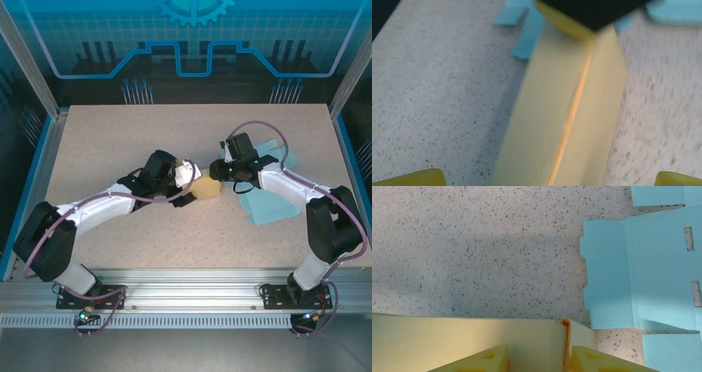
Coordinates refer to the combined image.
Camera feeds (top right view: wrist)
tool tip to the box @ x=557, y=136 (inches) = 1
